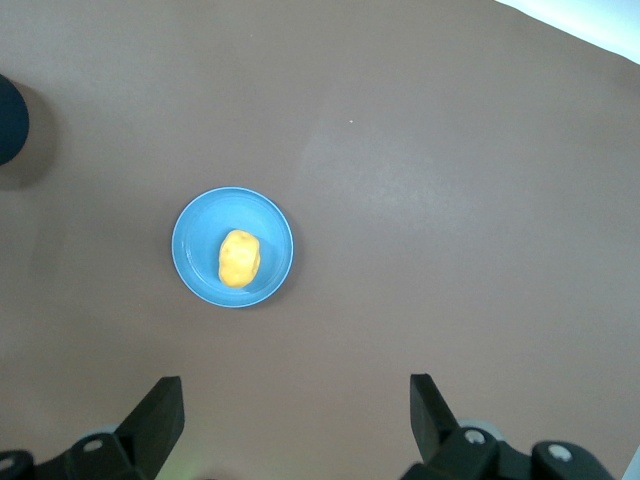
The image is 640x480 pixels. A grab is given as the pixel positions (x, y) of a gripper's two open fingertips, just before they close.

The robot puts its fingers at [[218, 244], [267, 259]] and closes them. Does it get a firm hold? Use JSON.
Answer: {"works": true}

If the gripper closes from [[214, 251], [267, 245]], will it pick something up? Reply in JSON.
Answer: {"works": true}

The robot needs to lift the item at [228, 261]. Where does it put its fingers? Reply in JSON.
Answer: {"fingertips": [[216, 257], [266, 258]]}

